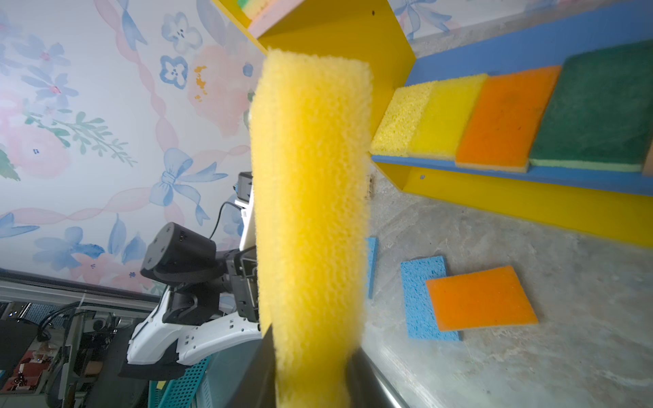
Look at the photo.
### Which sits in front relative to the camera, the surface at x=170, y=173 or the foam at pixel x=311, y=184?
the foam at pixel x=311, y=184

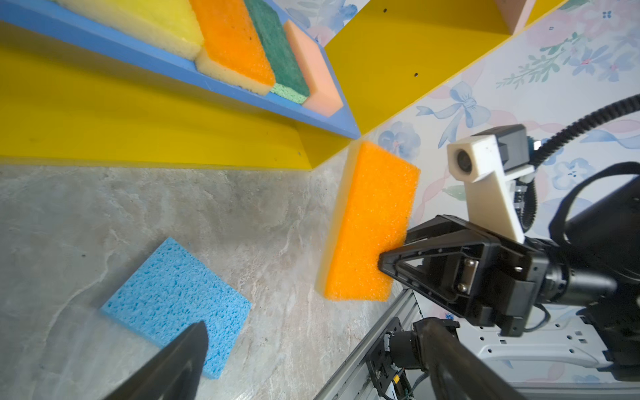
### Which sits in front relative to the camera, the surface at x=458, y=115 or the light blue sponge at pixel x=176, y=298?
the light blue sponge at pixel x=176, y=298

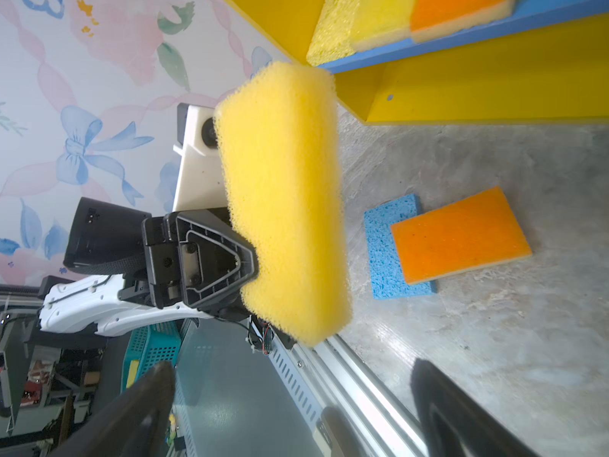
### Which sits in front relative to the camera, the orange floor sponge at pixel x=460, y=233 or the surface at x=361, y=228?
the orange floor sponge at pixel x=460, y=233

